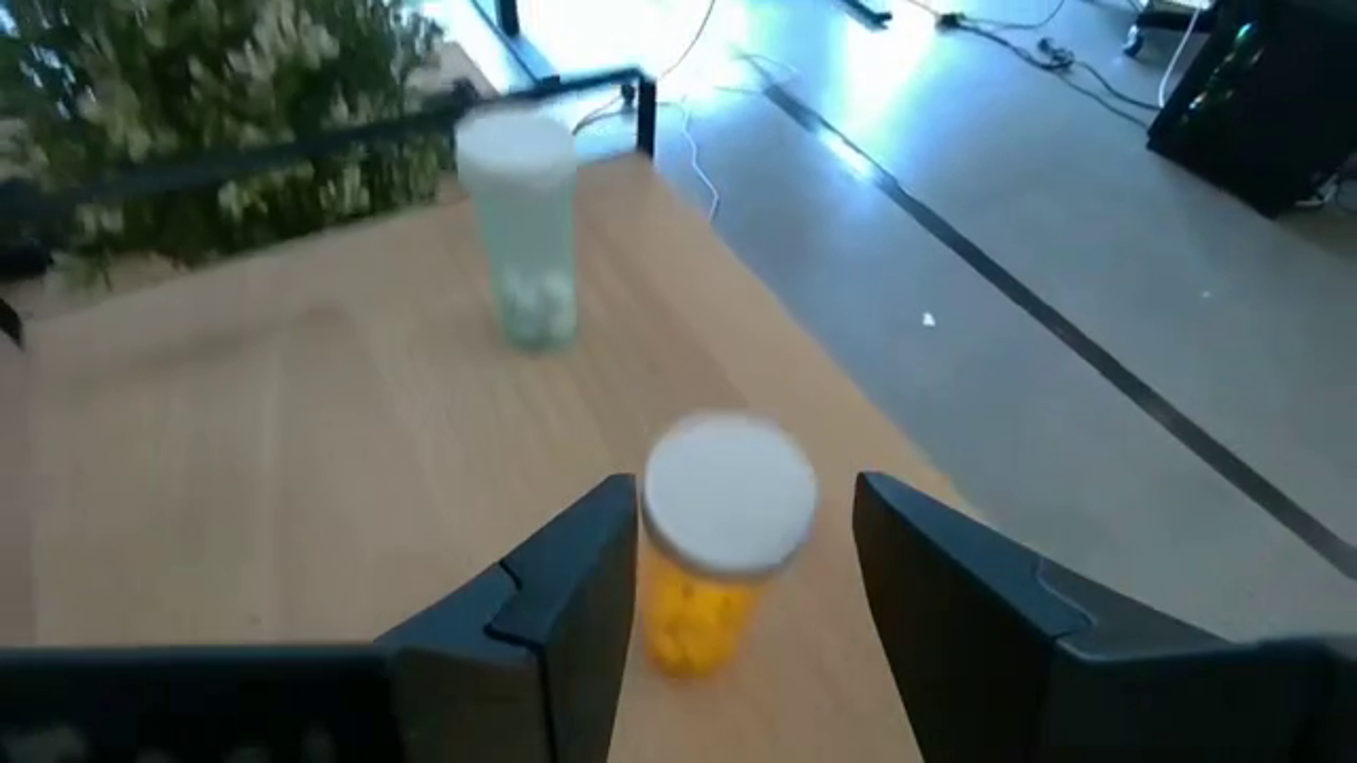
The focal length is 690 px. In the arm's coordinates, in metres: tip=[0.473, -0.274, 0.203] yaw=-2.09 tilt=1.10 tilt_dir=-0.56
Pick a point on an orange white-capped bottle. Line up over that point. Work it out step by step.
Orange white-capped bottle: pixel (713, 543)
Spot straight below the gripper: (759, 499)
Error right in the picture ≈ -0.007 m
Error up in the picture ≈ -0.011 m
Picture right, in the arm's axes = (cos(yaw), sin(yaw)) = (cos(-2.09), sin(-2.09)) = (-0.496, -0.868)
Picture up, in the arm's axes = (-sin(yaw), cos(yaw)) = (0.868, -0.496)
Move = error right × picture right + error up × picture up = -0.007 × (-0.496, -0.868) + (-0.011) × (0.868, -0.496) = (-0.006, 0.012) m
Target = tip + move = (0.473, -0.274) + (-0.006, 0.012) = (0.467, -0.262) m
Length of the move = √((-0.006)² + 0.012²) = 0.013 m
Already lined up (within 0.02 m)? 0.013 < 0.02, so yes
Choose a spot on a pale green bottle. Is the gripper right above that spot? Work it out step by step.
Pale green bottle: pixel (522, 225)
Spot straight below the gripper: (759, 499)
Error right in the picture ≈ -0.051 m
Error up in the picture ≈ 0.079 m
Picture right, in the arm's axes = (cos(yaw), sin(yaw)) = (cos(-2.09), sin(-2.09)) = (-0.496, -0.868)
Picture up, in the arm's axes = (-sin(yaw), cos(yaw)) = (0.868, -0.496)
Move = error right × picture right + error up × picture up = -0.051 × (-0.496, -0.868) + 0.079 × (0.868, -0.496) = (0.094, 0.005) m
Target = tip + move = (0.473, -0.274) + (0.094, 0.005) = (0.567, -0.269) m
Length of the move = √(0.094² + 0.005²) = 0.094 m
Lined up (within 0.02 m)? 0.094 ≥ 0.02, so no
